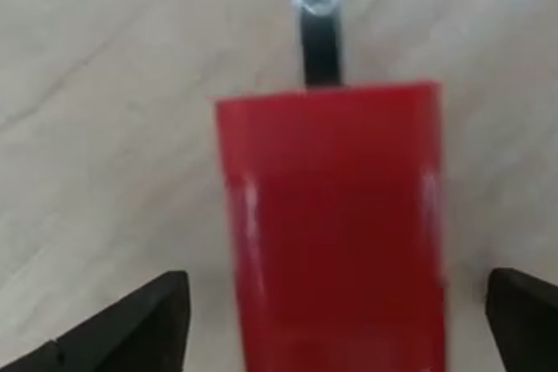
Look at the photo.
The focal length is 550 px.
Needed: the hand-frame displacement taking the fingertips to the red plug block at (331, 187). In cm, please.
left by 0.2, up by 2.1 and forward by 0.1
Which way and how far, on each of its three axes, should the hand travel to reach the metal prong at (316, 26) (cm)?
left by 0.4, up by 4.9 and forward by 1.4
